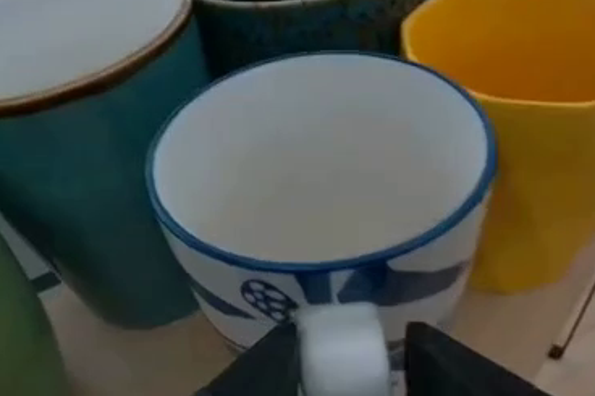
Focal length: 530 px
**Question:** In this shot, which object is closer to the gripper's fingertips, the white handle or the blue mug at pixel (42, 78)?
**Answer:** the white handle

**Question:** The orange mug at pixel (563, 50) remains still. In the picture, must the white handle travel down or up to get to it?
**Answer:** up

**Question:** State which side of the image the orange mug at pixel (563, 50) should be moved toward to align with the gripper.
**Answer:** left

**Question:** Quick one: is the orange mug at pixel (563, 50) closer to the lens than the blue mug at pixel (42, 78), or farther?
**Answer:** farther

